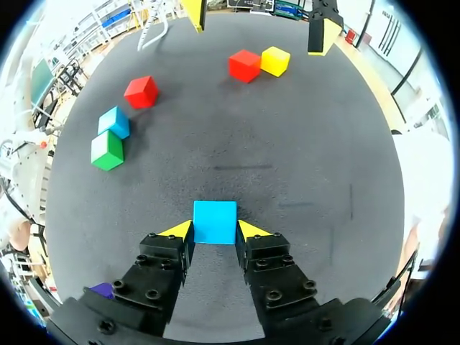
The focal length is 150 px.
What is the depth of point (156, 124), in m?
0.159
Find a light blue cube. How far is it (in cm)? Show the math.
Pixel: (215, 221)
Opposite edges: (192, 222), (236, 223)
Span in the image = √((236 − 192)² + (223 − 222)²) = 44 px
Real span ≈ 2.9 cm
Depth = focal length × real span / span in the image = 150 × 2.9 / 44 = 9.9 cm
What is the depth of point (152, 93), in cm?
16.1
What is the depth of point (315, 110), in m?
0.152
